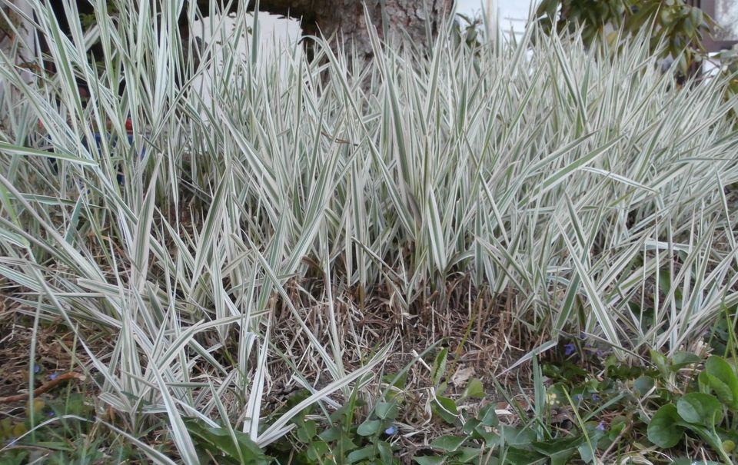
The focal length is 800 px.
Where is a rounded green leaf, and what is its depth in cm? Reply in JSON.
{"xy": [700, 409], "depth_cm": 65.5}
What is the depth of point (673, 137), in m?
0.963
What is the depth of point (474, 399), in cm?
71.4
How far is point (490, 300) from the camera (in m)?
0.776
